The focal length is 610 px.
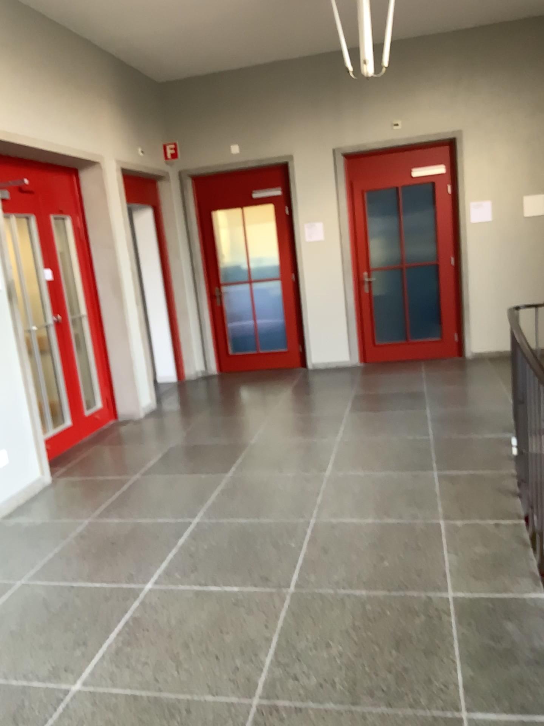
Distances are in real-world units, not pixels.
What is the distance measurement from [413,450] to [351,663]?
2.21m

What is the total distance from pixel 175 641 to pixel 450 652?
3.51 ft

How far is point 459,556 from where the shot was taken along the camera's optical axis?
2.88m

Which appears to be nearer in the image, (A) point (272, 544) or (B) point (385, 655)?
(B) point (385, 655)

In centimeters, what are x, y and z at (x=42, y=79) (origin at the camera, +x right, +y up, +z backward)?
(-172, 210, -453)

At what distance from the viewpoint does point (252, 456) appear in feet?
14.6

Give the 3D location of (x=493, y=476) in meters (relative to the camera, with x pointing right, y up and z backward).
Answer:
(1.34, -0.71, -3.72)

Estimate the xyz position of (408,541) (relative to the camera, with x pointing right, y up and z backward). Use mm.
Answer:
(676, -906, -3049)

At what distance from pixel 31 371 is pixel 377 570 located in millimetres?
2904

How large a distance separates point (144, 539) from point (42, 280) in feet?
8.29

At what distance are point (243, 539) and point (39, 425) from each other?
1952mm

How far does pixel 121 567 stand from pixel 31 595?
1.43ft

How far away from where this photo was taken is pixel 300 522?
3.38 meters

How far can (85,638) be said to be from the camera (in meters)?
2.54

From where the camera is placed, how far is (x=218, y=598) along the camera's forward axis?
272cm

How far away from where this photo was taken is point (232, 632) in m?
2.47

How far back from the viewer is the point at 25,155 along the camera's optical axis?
459cm

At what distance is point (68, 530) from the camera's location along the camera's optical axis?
3.57 meters

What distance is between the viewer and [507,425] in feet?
15.0
